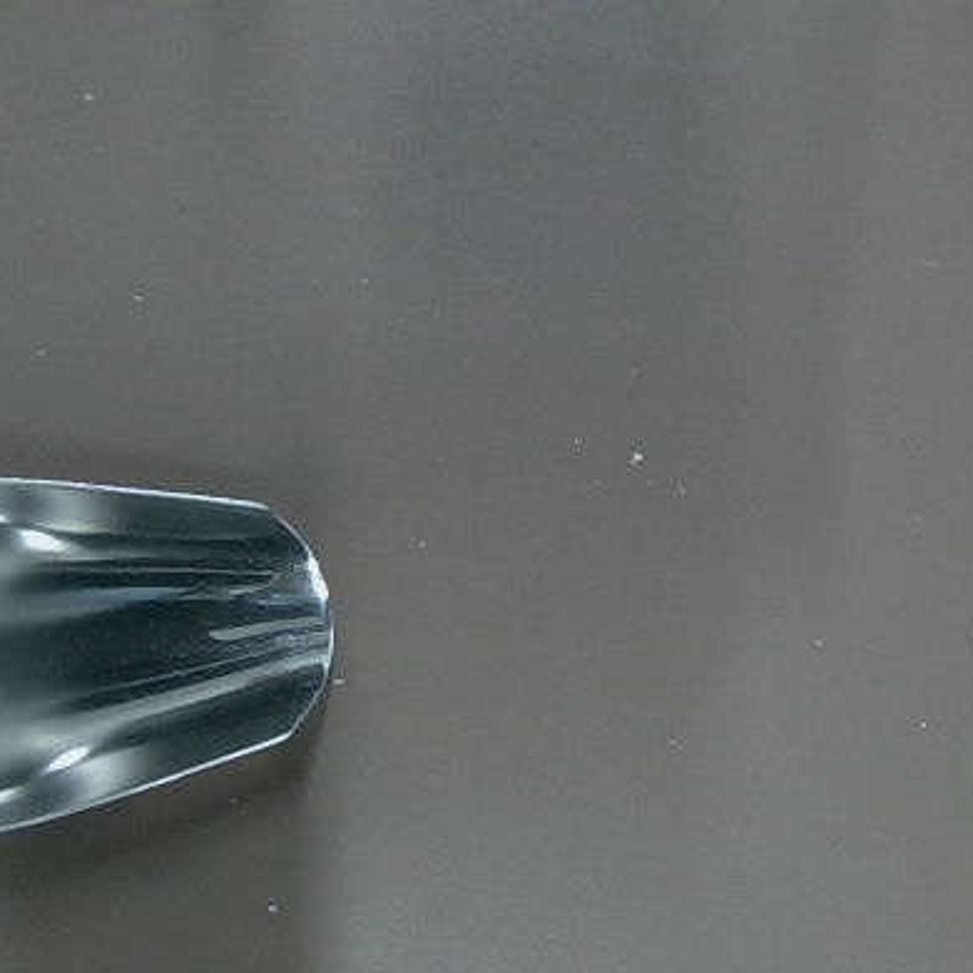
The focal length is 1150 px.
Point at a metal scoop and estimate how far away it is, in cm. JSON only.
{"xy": [51, 655], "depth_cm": 33.0}
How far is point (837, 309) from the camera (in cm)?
35.5
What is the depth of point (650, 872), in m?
0.350
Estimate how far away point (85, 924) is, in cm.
34.7
